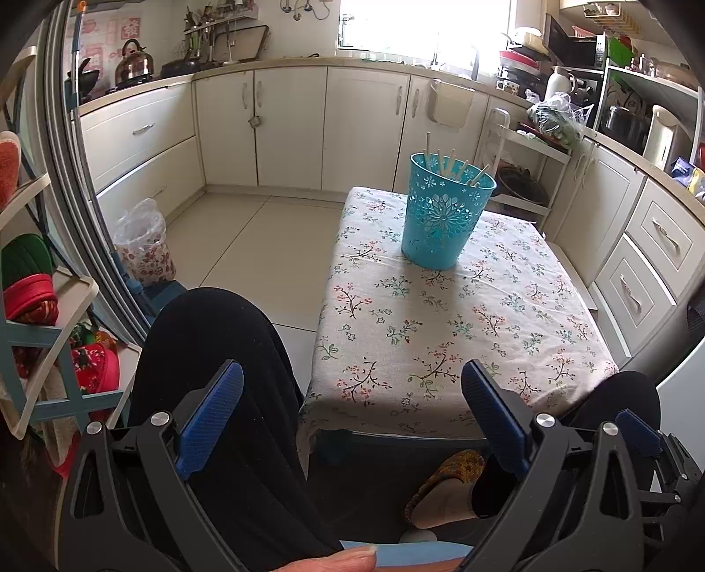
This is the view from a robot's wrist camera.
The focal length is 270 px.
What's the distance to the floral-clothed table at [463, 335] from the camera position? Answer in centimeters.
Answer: Its depth is about 33.4 centimeters.
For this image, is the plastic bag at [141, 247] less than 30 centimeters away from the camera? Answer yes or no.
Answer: No
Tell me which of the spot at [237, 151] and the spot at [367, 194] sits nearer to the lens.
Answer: The spot at [367, 194], it seems.
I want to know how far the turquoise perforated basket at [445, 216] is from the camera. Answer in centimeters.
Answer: The turquoise perforated basket at [445, 216] sits about 35.3 centimeters away.
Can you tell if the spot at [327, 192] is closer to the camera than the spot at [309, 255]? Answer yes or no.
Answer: No
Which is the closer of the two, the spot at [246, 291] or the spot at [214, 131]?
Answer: The spot at [246, 291] is closer to the camera.
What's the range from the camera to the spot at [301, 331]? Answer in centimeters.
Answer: Somewhere near 84.0 centimeters.
